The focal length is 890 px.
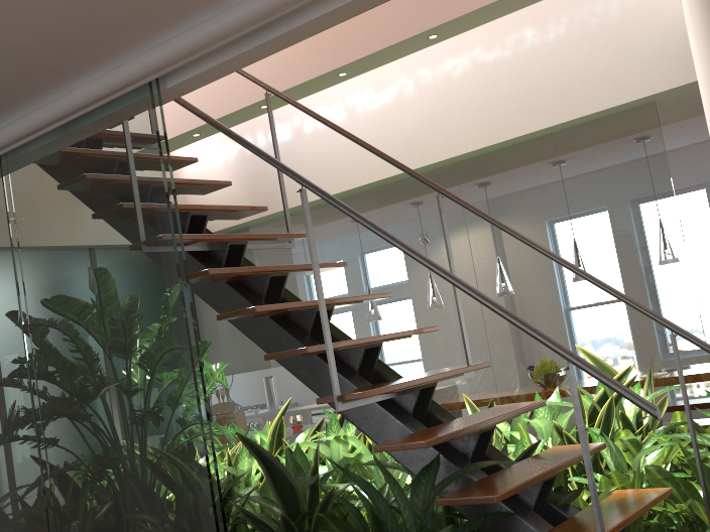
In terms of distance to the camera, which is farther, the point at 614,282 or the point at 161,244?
the point at 614,282

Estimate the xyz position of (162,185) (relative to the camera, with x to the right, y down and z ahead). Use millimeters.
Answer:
(-620, -259, 2909)

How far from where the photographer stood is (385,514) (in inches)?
106

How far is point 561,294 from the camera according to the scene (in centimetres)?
472

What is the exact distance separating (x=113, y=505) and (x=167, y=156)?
1216mm

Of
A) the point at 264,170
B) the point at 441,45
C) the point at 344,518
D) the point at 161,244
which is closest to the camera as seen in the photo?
the point at 161,244

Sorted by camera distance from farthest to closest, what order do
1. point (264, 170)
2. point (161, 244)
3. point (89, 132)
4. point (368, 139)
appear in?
point (264, 170) → point (368, 139) → point (89, 132) → point (161, 244)

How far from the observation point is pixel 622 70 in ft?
14.2

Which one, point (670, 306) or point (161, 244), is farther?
point (670, 306)

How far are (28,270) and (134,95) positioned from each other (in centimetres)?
87

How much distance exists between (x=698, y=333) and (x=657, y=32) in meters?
1.46

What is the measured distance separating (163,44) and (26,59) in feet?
1.36

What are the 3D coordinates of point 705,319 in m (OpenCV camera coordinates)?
(3.50, 0.54, 8.82)

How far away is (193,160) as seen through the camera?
14.0 ft

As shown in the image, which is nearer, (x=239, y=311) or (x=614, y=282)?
(x=239, y=311)

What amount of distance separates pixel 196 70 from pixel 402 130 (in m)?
2.40

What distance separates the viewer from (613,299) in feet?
14.9

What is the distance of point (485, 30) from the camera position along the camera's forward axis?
4.78 metres

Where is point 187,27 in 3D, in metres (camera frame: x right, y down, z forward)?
(-0.50, -0.71, 2.68)

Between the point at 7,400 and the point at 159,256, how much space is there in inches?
42.4

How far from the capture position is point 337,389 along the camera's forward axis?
9.16ft

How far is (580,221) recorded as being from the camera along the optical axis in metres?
4.64

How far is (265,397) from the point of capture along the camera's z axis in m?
6.12
